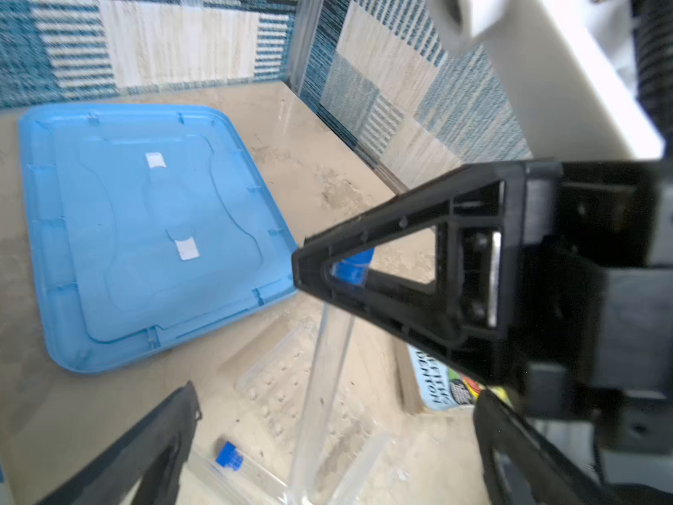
Q: distance between pixel x=532, y=39 and pixel x=231, y=243?
A) 224cm
B) 63cm
C) 118cm
D) 33cm
D)
Which sits further from the lens, pixel x=532, y=39 or pixel x=337, y=479?
A) pixel x=337, y=479
B) pixel x=532, y=39
A)
Is pixel x=391, y=99 at less than 32cm from the camera?
A) Yes
B) No
B)
